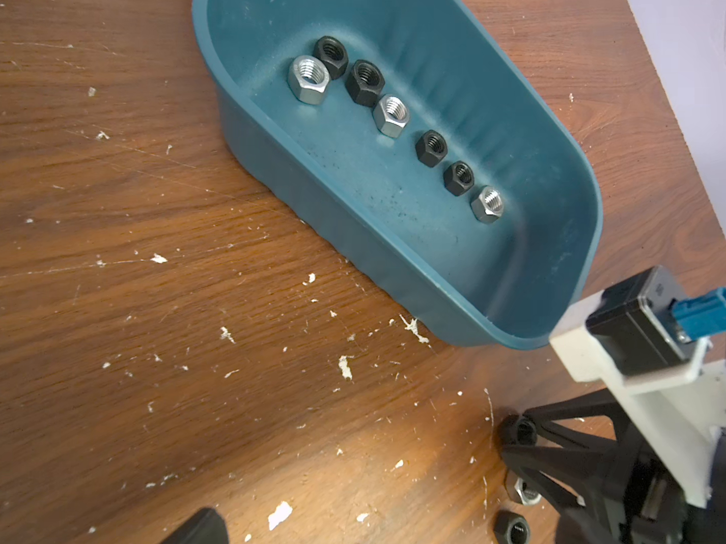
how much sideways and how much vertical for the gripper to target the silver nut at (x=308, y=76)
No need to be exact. Jog 52 mm left and 123 mm up.
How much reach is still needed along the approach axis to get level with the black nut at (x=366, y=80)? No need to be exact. About 239 mm along the axis.
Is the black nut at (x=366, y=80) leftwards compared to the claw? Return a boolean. True
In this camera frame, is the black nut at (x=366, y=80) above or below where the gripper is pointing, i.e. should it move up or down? Nudge it up.
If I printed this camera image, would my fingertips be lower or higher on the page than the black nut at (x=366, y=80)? The fingertips are lower in the camera image.
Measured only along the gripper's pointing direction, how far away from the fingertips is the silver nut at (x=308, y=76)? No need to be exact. About 216 mm along the axis.
